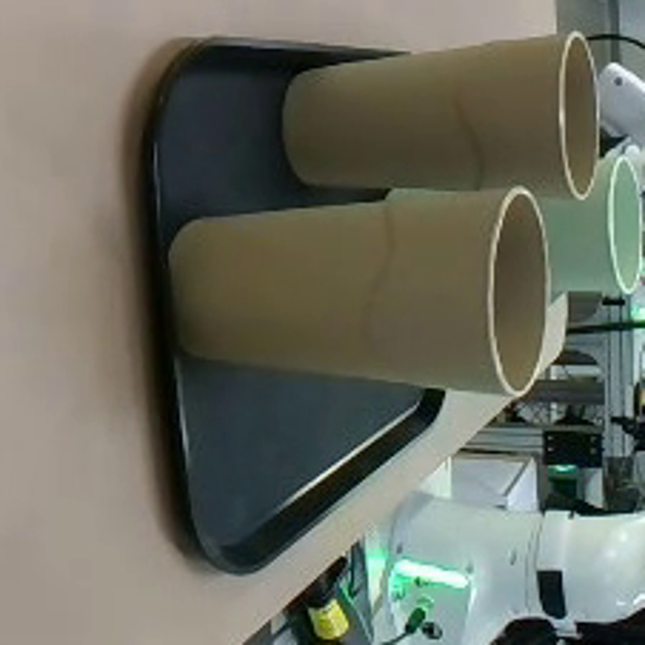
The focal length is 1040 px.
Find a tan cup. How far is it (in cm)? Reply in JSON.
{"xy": [486, 115], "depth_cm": 48.4}
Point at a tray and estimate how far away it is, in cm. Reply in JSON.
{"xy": [269, 443], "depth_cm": 54.3}
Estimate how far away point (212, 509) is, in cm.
48.6
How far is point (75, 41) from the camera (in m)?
0.382
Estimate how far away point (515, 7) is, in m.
0.981
